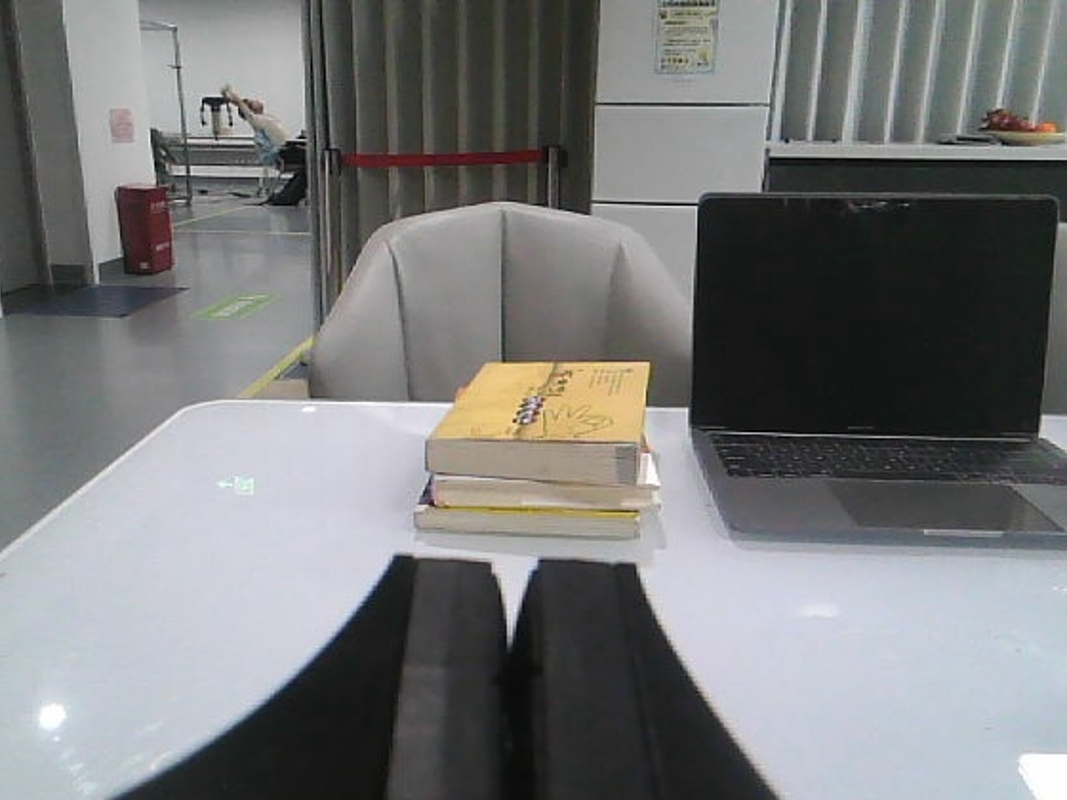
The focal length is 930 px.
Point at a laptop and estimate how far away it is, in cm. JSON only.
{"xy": [869, 324], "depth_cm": 80.7}
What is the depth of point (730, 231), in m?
0.800
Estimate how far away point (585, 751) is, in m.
0.080
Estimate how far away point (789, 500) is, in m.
0.672
